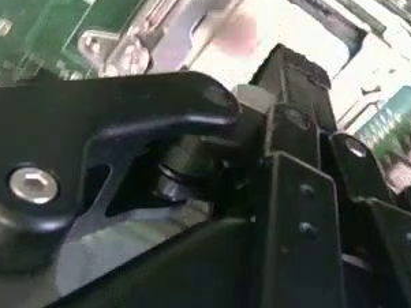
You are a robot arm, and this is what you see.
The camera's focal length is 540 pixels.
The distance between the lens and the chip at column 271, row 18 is 0.162 m.
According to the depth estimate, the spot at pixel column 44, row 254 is 0.076 m from the camera.
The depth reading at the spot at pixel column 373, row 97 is 0.182 m.
